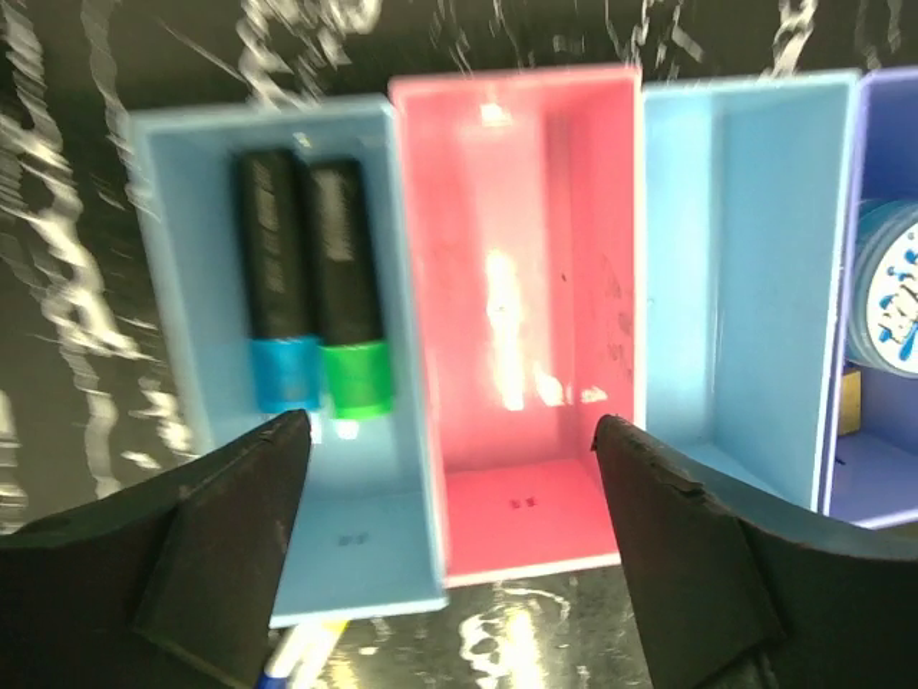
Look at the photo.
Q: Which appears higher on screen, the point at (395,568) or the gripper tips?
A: The gripper tips
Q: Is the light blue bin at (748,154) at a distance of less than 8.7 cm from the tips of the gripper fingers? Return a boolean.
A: False
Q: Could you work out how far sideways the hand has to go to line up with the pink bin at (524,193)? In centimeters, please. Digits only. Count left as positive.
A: -2.8
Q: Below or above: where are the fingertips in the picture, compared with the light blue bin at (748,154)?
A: Below
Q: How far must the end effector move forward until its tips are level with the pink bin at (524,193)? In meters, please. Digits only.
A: 0.123
